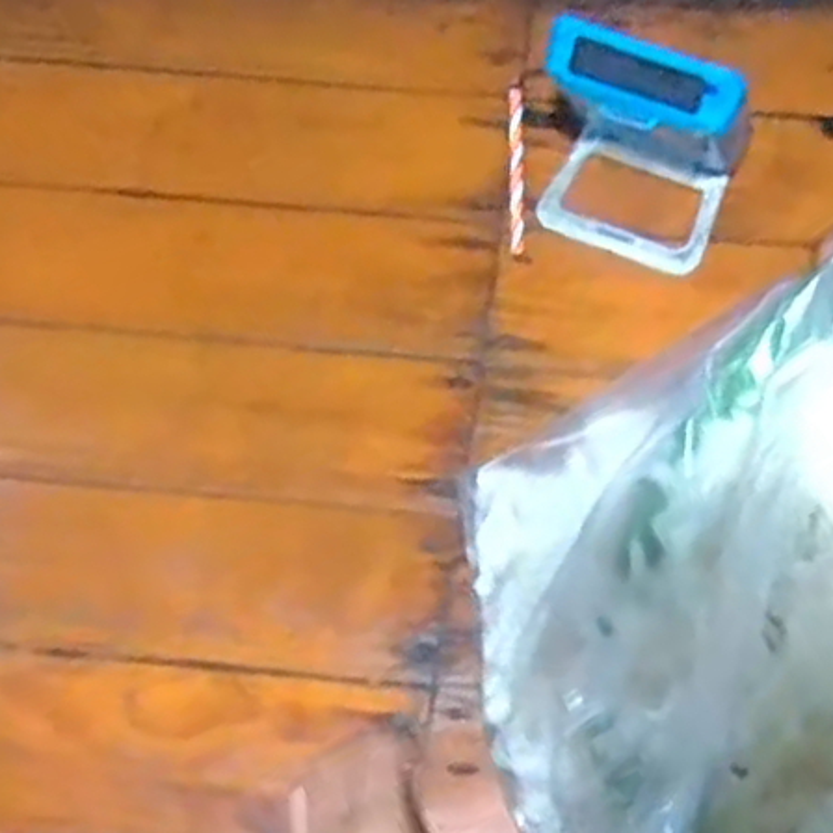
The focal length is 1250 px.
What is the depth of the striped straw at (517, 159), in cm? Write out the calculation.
Edge pixels: (515, 82), (517, 257)
Actual size ≈ 10.1 cm
Size in the image = √((517 - 515)² + (257 - 82)²) = 175 px
Depth = focal length × actual size / size in the image = 1250 × 10.1 / 175 = 72.1 cm
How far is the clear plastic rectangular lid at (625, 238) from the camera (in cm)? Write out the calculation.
Edge pixels: (545, 187), (709, 242)
Actual size ≈ 9.8 cm
Size in the image = √((709 - 545)² + (242 - 187)²) = 173 px
Depth = focal length × actual size / size in the image = 1250 × 9.8 / 173 = 70.8 cm
